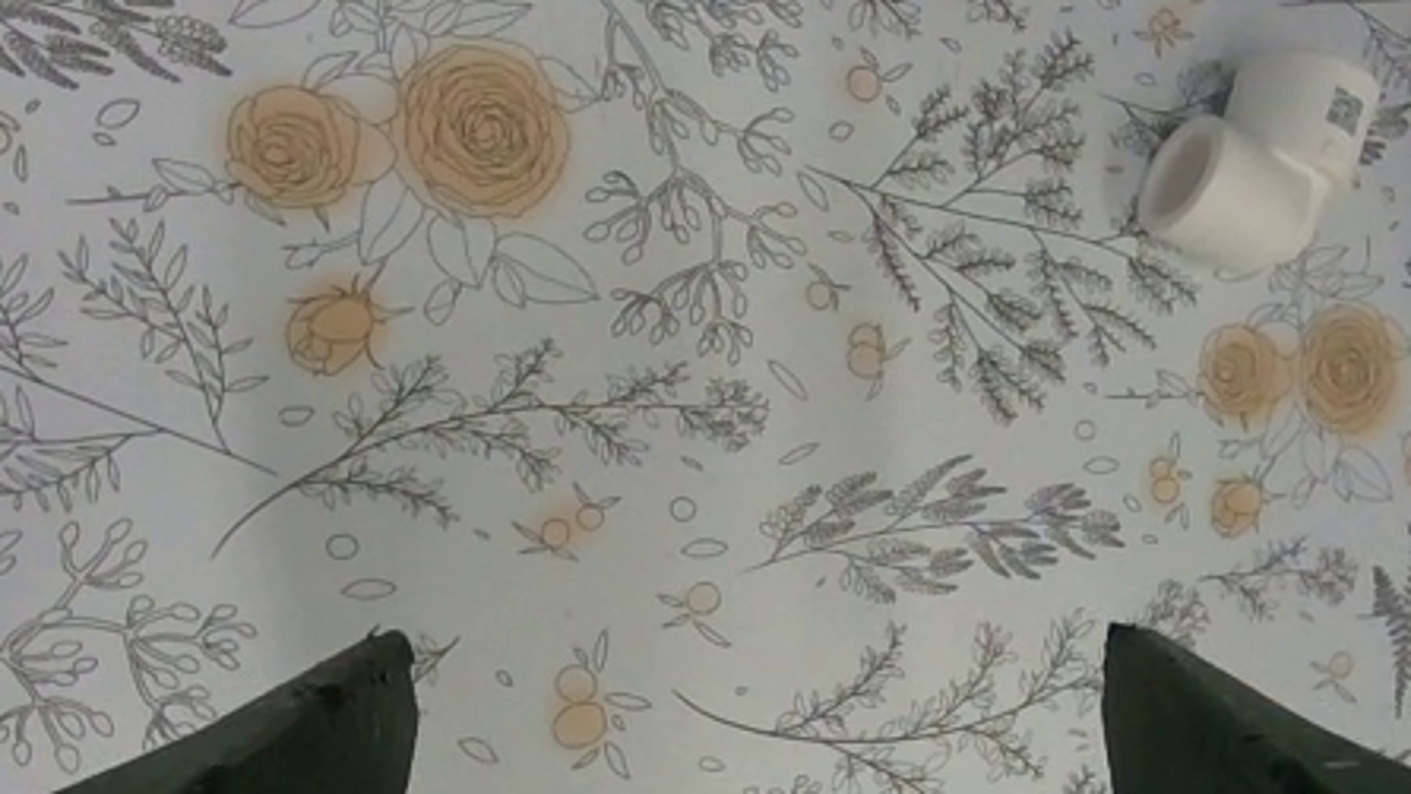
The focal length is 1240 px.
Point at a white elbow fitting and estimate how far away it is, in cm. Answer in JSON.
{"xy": [1241, 181], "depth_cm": 31.6}
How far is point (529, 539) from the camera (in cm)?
29.0
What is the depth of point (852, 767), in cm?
32.3
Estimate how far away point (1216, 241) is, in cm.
32.5
